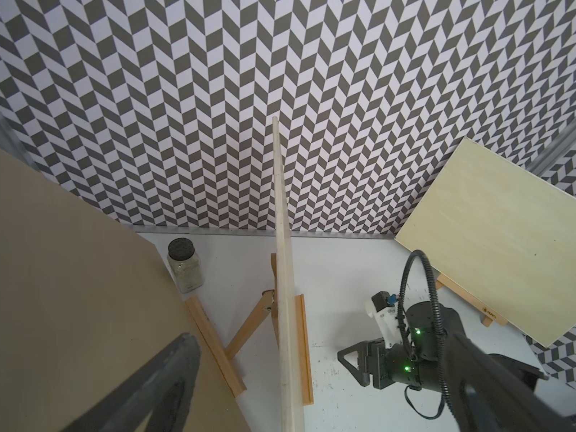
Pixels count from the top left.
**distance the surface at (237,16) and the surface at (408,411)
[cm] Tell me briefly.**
I get 73.5 centimeters.

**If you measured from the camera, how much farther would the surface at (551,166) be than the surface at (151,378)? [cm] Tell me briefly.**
Depth difference is 57.3 centimeters.

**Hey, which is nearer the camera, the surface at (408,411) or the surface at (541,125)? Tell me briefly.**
Looks like the surface at (408,411).

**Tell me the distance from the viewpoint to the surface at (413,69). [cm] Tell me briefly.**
It's roughly 46.4 centimeters from the lens.

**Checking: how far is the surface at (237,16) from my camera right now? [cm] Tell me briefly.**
The surface at (237,16) sits about 38.6 centimeters away.

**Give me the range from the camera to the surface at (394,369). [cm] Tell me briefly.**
The camera is 35.9 centimeters from the surface at (394,369).

